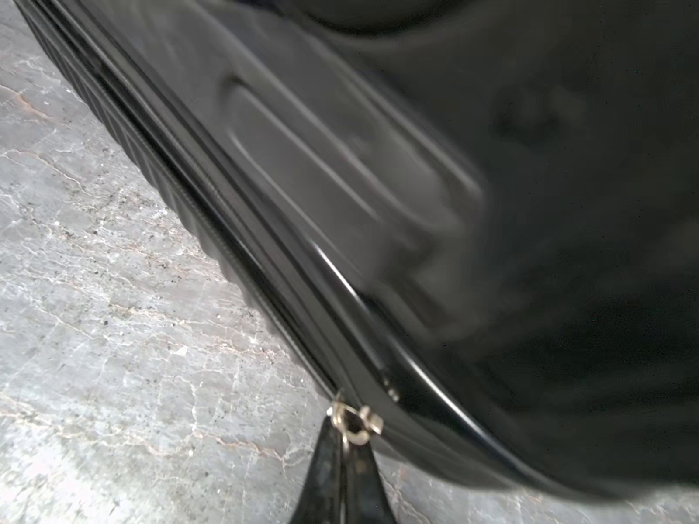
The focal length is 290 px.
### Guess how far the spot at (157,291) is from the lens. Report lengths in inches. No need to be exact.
7in

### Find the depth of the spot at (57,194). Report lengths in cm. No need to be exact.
20cm

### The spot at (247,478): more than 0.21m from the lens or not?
No

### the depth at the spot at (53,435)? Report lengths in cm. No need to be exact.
15cm

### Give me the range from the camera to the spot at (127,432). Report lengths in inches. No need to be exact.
6in

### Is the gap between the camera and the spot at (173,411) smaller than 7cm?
No

